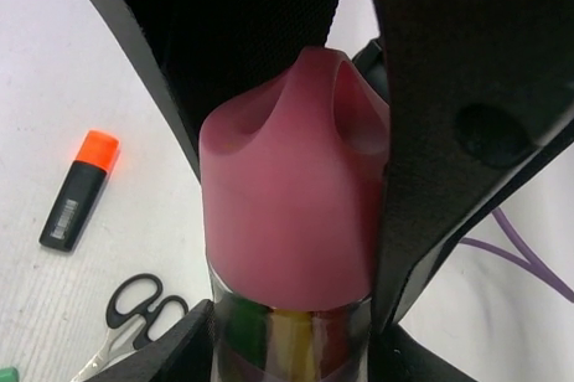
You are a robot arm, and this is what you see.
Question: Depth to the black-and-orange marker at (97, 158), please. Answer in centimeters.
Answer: 39.2

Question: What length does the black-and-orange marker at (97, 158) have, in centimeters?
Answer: 10.4

